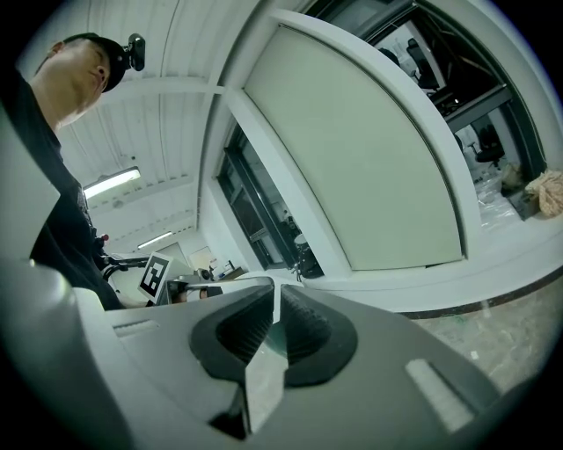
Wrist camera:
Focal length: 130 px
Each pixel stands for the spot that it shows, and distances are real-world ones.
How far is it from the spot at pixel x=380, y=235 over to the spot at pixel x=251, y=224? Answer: The estimated distance from the spot at pixel x=251, y=224 to the spot at pixel x=380, y=235 is 176.7 cm.
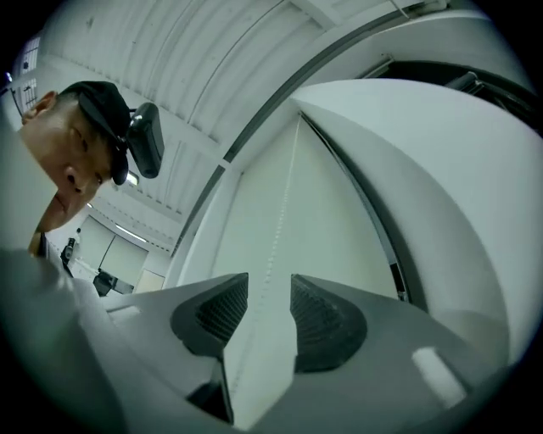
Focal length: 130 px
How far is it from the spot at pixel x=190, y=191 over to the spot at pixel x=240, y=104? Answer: The estimated distance from the spot at pixel x=240, y=104 to the spot at pixel x=190, y=191 is 145.5 cm.
